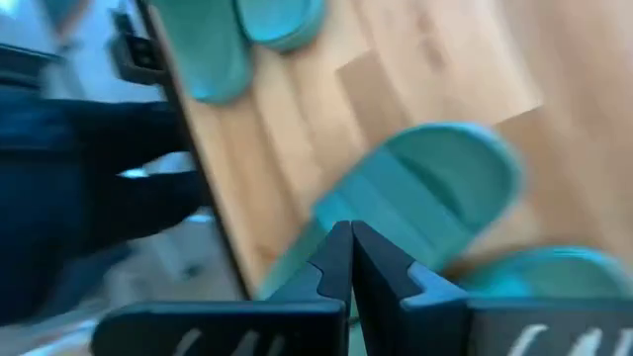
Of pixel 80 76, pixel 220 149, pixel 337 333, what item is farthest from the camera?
pixel 80 76

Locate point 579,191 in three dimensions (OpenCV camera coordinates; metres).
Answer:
(0.183, 0.009, 0.226)

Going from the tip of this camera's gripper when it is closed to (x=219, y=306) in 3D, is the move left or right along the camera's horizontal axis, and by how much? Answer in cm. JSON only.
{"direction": "left", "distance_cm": 2.2}

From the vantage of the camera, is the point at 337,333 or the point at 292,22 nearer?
the point at 337,333

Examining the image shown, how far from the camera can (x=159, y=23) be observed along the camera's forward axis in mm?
365

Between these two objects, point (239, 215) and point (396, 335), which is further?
point (239, 215)

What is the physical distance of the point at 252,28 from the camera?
0.968 ft

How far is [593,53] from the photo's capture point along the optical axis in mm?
216

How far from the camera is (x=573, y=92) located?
0.730 ft

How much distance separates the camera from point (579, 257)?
20.7 centimetres

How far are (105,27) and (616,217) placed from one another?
1.923 m

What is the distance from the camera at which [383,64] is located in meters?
0.277

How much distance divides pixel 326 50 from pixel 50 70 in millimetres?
1991

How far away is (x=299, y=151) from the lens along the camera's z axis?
31.8 centimetres

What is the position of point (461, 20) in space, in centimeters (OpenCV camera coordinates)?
(10.9, -12.3, 24.8)

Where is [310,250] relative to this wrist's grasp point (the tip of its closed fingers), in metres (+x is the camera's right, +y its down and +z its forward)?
(-0.021, 0.046, 0.182)

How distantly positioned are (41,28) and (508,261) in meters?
2.351

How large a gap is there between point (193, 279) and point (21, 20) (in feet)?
5.678

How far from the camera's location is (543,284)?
21.6 cm

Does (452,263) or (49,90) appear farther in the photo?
(49,90)

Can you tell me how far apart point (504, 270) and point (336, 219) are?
123mm

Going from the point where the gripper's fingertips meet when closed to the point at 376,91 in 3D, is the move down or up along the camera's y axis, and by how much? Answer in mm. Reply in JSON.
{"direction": "up", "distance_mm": 95}

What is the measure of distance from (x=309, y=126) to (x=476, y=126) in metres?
0.146

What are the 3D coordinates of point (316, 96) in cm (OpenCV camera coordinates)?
(-0.5, -7.8, 30.5)

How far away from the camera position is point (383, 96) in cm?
27.9

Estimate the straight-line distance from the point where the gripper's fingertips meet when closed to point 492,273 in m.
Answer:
0.170

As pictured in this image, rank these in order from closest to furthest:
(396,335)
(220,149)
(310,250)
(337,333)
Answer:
1. (337,333)
2. (396,335)
3. (310,250)
4. (220,149)
